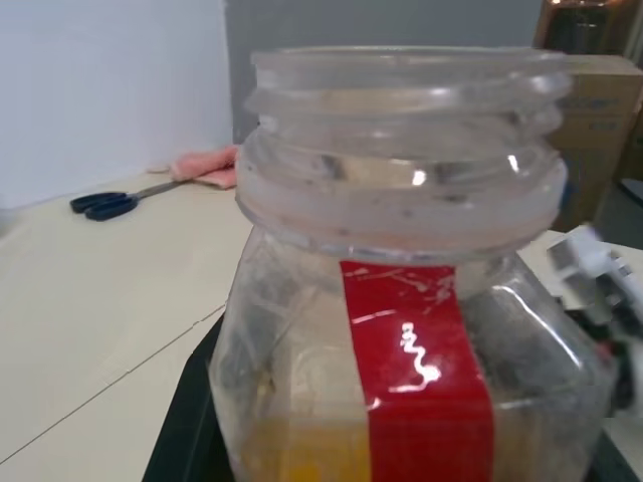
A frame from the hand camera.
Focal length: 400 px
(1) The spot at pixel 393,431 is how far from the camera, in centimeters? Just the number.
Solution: 6
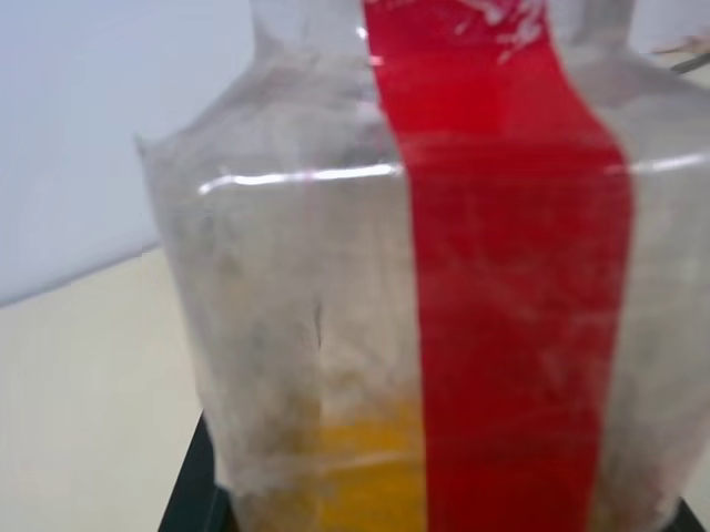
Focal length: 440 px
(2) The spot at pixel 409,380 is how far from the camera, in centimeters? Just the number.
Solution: 18
